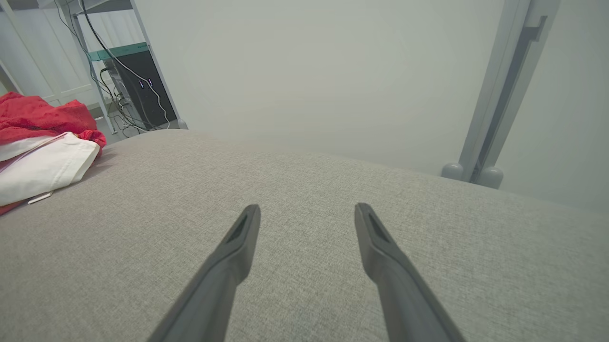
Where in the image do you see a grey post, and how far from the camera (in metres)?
[495, 95], 0.408 metres

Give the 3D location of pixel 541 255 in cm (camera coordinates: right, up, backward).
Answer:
(16.8, -4.6, -15.8)

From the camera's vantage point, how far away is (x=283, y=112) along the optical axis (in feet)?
2.188

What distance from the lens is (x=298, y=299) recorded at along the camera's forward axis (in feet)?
0.473

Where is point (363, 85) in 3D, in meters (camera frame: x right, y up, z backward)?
(0.132, 0.232, -0.512)

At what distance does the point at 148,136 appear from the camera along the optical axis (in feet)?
1.545

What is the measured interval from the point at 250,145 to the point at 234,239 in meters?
0.316

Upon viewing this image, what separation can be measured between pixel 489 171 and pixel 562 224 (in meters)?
0.353

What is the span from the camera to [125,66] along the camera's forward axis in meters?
1.308

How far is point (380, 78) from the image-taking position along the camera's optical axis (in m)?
0.487

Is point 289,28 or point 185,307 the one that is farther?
point 289,28

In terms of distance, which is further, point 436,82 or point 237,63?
point 237,63

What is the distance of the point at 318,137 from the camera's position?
65.1cm

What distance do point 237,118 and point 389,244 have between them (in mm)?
787

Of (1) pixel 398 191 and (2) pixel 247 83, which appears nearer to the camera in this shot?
(1) pixel 398 191

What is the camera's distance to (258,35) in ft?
1.893

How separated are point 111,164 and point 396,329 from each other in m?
0.438

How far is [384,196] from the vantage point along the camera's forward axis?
22.7 cm
